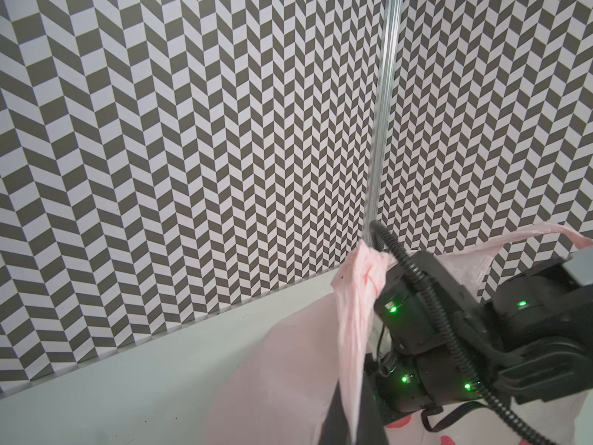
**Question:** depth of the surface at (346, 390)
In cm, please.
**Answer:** Depth: 7.2 centimeters.

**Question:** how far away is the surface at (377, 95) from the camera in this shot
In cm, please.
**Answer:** About 67.5 centimeters from the camera.

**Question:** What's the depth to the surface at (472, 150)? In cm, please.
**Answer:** 53.1 centimeters, roughly.

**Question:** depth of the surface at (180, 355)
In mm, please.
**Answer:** Close to 452 millimeters.

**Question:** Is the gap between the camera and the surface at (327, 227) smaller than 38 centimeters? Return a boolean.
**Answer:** False

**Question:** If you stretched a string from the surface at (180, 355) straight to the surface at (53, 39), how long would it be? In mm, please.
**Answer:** Approximately 433 millimeters.

